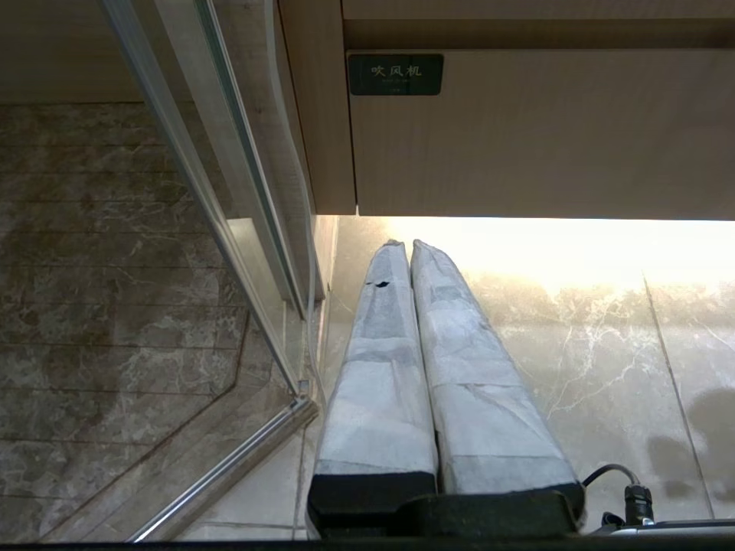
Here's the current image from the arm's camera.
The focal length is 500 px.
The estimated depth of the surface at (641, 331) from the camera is 80cm.
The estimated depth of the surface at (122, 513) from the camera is 65cm.
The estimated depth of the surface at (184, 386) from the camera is 74cm.
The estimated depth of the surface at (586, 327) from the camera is 81cm.
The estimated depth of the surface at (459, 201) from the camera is 67cm.
